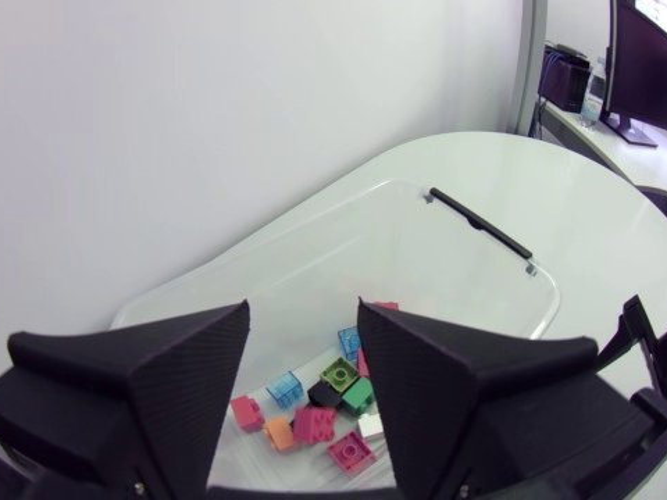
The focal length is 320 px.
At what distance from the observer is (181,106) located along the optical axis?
321 millimetres

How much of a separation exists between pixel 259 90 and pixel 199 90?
3.67 inches

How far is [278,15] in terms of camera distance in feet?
1.122

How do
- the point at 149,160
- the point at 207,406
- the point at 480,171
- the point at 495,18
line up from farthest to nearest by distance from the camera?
1. the point at 495,18
2. the point at 480,171
3. the point at 149,160
4. the point at 207,406

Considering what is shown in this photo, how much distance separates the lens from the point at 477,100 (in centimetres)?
96.4

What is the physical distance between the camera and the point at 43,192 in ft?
0.765

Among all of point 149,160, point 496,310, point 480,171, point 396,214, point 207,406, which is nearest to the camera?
point 207,406

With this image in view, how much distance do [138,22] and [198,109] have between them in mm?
139

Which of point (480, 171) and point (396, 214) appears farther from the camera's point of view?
point (480, 171)

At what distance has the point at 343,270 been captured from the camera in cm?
29.8

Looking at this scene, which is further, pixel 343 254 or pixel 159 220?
pixel 159 220

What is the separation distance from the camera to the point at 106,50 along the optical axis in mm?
215

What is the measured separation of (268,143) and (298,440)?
400 mm

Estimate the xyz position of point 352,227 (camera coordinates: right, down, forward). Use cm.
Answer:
(1.7, -2.0, 27.6)

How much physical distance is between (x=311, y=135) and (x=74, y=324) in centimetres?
48.7

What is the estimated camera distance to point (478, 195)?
0.550 m

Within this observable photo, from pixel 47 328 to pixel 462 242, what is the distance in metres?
0.517

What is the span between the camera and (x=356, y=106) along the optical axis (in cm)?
54.9

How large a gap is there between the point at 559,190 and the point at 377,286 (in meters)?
0.524

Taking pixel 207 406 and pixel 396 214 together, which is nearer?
pixel 207 406

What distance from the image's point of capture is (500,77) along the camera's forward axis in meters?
1.073

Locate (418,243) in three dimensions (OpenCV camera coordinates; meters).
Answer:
(0.083, -0.005, 0.297)

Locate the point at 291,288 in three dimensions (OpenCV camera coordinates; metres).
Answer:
(-0.036, 0.033, 0.269)
